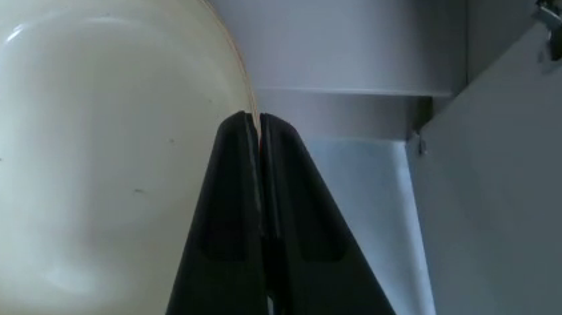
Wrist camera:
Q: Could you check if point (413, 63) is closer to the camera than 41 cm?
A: no
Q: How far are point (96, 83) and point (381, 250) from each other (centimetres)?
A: 77.1 cm
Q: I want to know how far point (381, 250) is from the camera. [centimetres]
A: 86.1 cm
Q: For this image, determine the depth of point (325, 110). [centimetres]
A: 79.7 cm
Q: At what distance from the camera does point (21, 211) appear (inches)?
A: 6.5 in
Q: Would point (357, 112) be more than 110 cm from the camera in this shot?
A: no
